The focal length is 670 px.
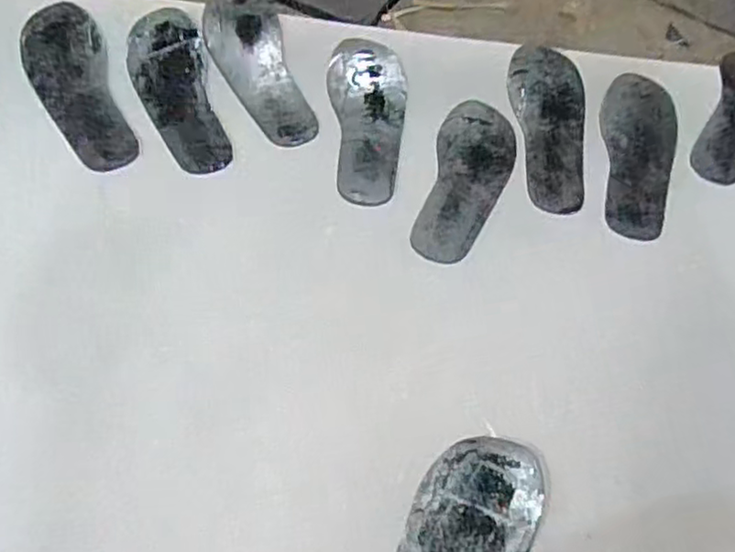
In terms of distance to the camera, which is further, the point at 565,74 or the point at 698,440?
the point at 565,74

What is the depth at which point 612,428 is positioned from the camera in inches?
22.29

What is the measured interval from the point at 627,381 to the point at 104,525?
0.456 metres

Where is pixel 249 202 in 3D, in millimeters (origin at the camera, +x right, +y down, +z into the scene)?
(-124, -78, 705)

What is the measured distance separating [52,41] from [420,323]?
1.729 feet

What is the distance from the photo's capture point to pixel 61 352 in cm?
57.5

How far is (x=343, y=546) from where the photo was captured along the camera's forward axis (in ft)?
1.653

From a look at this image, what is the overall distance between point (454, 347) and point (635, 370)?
0.168 metres

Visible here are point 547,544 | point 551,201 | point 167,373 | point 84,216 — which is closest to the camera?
point 547,544

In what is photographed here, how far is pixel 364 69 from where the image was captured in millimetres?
796

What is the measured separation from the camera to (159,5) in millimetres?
792

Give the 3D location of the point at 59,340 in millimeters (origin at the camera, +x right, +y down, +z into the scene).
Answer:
(-267, 56, 580)

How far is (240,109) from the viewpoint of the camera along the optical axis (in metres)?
0.763

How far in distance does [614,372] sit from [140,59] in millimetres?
610

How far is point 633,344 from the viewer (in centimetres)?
63.2

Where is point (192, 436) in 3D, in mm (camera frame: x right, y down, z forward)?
(-144, 133, 552)

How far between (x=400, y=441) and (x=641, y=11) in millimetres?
732

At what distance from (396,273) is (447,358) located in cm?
10.7

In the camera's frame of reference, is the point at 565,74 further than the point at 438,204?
Yes

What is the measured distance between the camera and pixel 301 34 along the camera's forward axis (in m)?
0.803

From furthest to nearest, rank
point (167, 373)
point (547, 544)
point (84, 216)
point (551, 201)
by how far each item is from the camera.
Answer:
point (551, 201) → point (84, 216) → point (167, 373) → point (547, 544)

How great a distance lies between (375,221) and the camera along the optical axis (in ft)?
2.306
